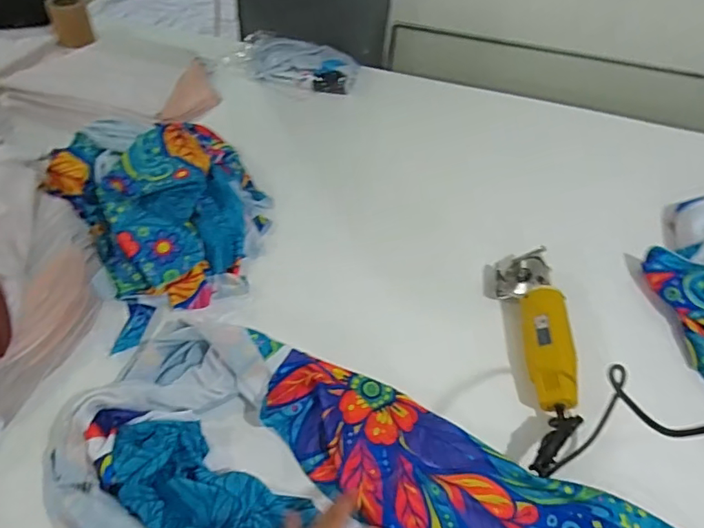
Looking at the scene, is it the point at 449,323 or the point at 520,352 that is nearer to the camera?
the point at 520,352

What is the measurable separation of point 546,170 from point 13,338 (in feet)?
2.988

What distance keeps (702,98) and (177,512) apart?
1454 mm

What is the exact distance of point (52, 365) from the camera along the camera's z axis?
2.238 ft

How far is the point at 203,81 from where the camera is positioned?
1115mm

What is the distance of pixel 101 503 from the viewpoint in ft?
1.770

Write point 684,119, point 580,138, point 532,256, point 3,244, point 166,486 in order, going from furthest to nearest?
point 684,119 → point 580,138 → point 532,256 → point 3,244 → point 166,486

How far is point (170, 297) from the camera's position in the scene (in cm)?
74.0

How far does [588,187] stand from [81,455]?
0.945 m

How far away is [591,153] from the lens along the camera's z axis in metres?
1.008

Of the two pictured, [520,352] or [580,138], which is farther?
[580,138]

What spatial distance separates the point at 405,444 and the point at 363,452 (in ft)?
0.175

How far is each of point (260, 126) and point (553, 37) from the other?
0.779 m

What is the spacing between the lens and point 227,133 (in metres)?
1.023

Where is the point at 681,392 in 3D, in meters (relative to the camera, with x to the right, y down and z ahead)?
(0.478, 0.186, 0.736)

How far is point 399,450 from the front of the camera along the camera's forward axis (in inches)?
24.21

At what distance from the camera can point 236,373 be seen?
652 millimetres

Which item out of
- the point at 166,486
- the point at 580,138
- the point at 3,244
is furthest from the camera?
the point at 580,138

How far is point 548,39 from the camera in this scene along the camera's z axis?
50.34 inches

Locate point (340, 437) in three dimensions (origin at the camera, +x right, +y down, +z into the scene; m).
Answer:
(-0.014, 0.209, 0.610)

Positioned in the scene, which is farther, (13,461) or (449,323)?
(449,323)

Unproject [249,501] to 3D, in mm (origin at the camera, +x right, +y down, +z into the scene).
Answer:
(-111, 258, 550)

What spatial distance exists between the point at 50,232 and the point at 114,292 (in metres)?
0.121
